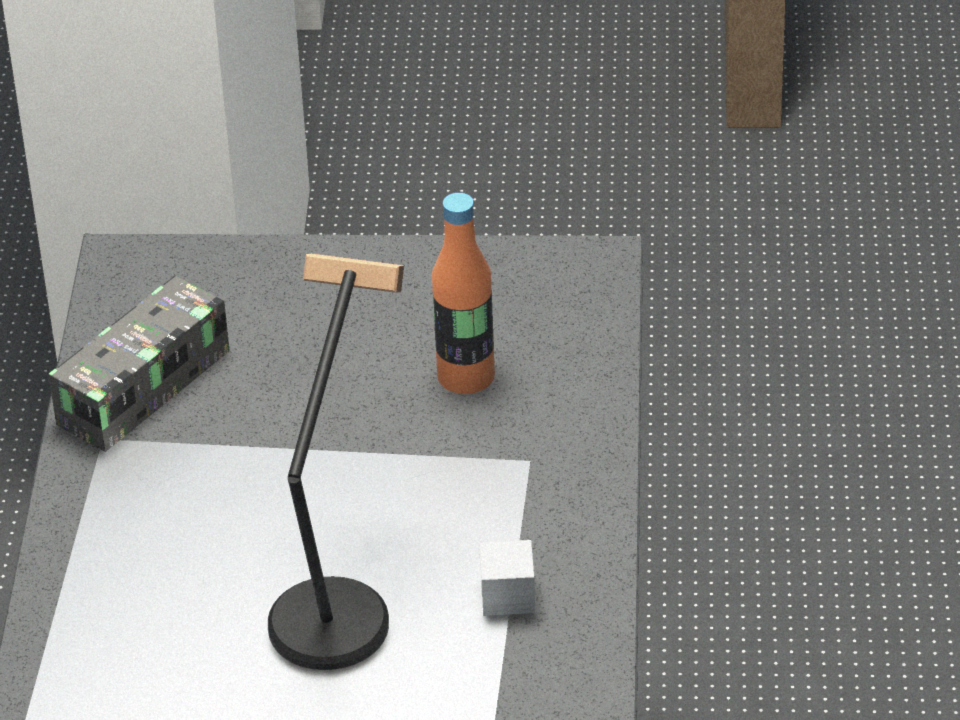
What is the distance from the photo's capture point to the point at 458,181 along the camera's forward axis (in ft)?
17.048

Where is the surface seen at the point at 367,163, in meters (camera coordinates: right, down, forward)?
(-0.173, -0.302, 5.236)

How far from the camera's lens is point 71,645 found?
10.748 feet

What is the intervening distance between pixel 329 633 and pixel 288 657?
46 mm

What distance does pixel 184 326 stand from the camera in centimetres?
351.0

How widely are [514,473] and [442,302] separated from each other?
0.188m

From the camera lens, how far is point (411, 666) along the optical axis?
3.241m

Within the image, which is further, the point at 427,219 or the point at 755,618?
the point at 427,219

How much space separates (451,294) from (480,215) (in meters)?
1.702

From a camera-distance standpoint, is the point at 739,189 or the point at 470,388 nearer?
the point at 470,388

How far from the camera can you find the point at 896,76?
17.579 ft

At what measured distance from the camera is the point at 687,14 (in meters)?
5.498

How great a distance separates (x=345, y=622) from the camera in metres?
3.262

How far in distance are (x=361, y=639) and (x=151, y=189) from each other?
3.829ft

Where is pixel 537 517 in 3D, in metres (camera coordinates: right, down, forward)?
(0.057, 0.156, 3.388)

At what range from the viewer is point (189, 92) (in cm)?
416.2
